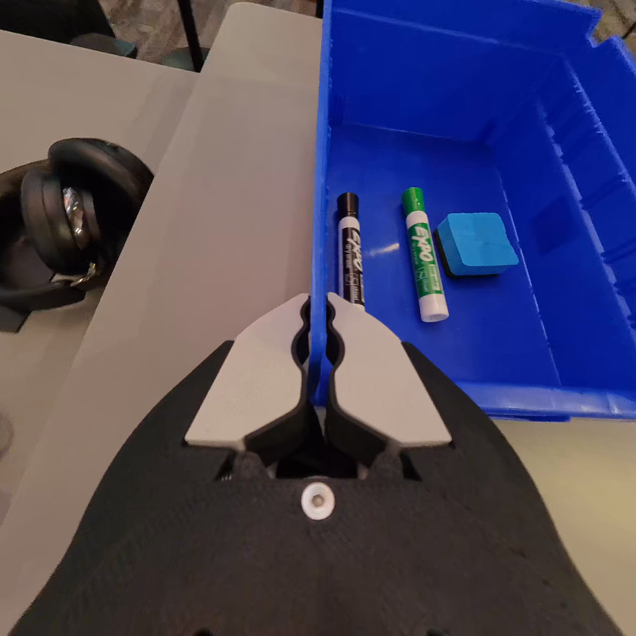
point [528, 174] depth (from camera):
9.6 inches
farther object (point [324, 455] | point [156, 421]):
point [324, 455]
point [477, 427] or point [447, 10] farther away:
point [447, 10]
